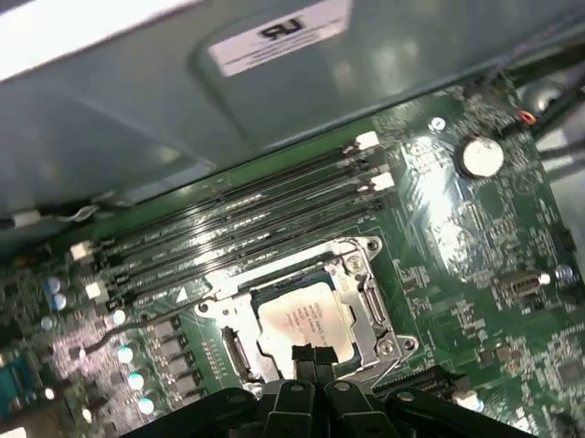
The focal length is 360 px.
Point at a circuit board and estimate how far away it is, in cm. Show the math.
Location: (106, 328)
Endpoints: (12, 262), (574, 261)
Size in pixels = sqrt((574 - 12)^2 + (262 - 261)^2) = 562 px
Actual size: about 30.2 cm
Depth = focal length * actual size / size in pixels = 360 * 30.2 / 562 = 19.3 cm
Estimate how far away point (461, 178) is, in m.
0.19
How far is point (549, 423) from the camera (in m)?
0.19
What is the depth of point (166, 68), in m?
0.07
